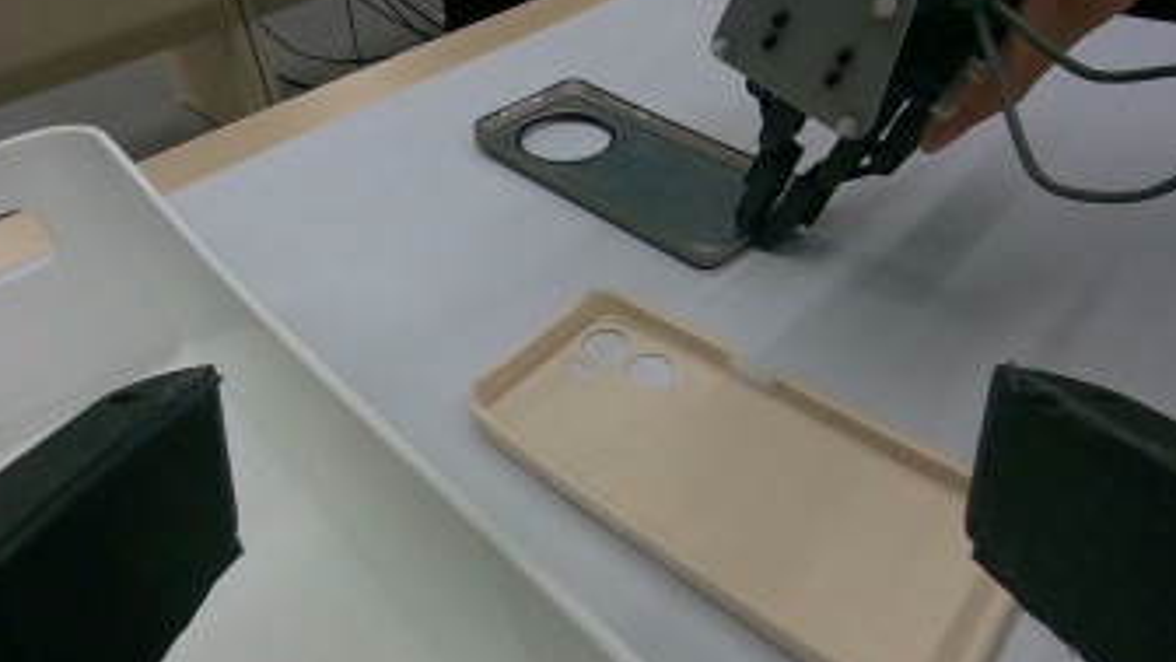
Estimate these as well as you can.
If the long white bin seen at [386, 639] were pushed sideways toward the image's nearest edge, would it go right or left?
left
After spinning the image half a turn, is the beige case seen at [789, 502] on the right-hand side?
no
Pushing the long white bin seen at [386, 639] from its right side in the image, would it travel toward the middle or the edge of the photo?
the edge
